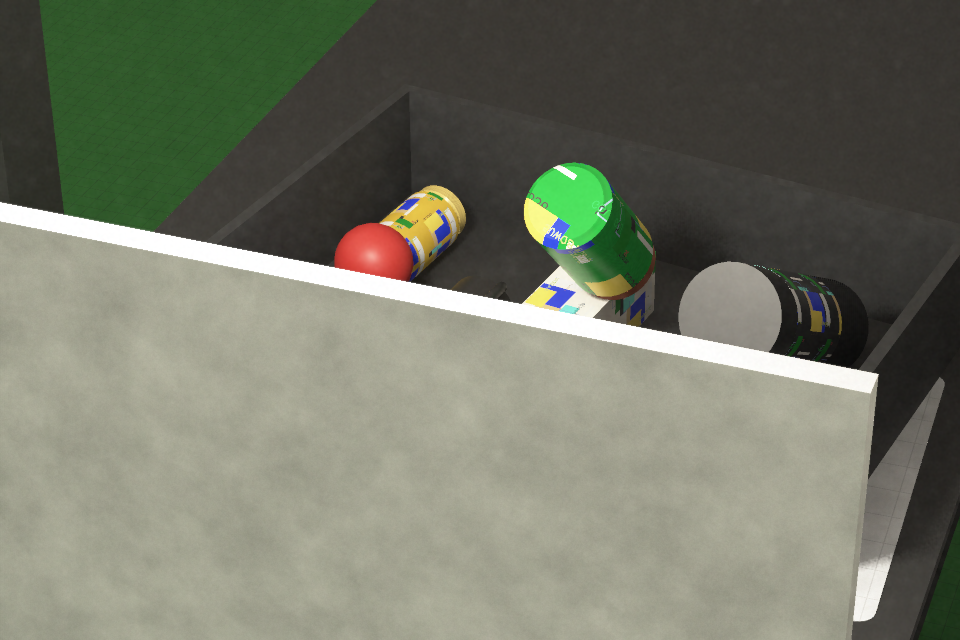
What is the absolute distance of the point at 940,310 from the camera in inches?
81.56

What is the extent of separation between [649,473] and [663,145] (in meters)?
1.18

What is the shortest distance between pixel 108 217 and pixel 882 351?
1.98 metres

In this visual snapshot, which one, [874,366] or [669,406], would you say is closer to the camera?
[669,406]

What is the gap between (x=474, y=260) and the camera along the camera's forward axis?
2.30m

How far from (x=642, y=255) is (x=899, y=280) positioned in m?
0.27

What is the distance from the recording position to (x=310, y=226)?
2.25 m

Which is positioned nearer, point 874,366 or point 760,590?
point 760,590

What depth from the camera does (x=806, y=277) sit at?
2.00 metres

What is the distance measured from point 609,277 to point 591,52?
690 millimetres

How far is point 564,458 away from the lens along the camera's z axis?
1.38m

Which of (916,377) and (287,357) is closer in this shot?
(287,357)

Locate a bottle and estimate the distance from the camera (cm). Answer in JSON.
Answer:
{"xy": [775, 313], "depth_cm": 187.4}

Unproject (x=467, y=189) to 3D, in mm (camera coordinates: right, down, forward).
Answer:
(-13, -132, 2377)

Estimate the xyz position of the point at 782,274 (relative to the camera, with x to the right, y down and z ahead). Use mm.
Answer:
(248, -37, 1934)

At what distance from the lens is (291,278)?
1.39m

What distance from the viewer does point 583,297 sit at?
2.12 metres

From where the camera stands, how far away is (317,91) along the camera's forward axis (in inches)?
103.01
